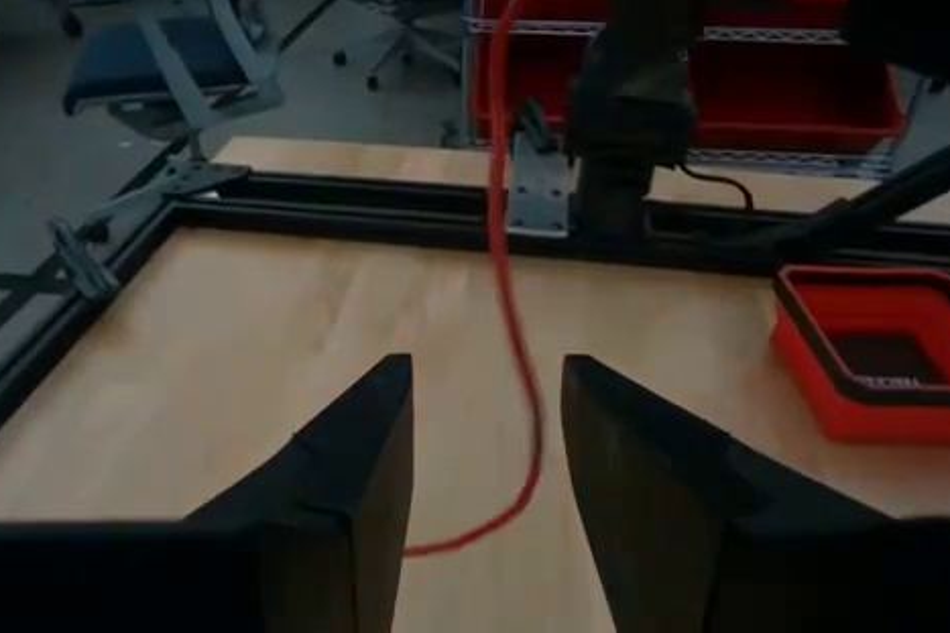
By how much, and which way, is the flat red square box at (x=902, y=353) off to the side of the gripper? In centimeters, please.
Roughly 29 centimeters right for the flat red square box at (x=902, y=353).
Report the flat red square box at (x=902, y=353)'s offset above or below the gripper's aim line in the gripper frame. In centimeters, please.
The up/down offset of the flat red square box at (x=902, y=353) from the tool axis, in the gripper frame, is 14 centimeters down.
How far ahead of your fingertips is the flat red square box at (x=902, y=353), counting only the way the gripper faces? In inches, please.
Estimated 11 inches.
